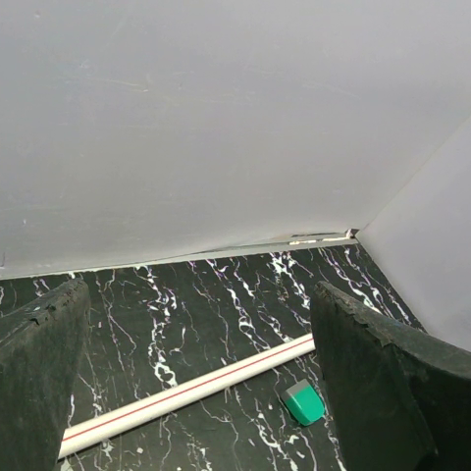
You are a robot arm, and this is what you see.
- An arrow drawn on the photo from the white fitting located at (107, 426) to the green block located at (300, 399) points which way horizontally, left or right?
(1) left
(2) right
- (2) right
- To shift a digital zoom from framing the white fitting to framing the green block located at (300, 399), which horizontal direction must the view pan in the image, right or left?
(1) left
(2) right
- (2) right
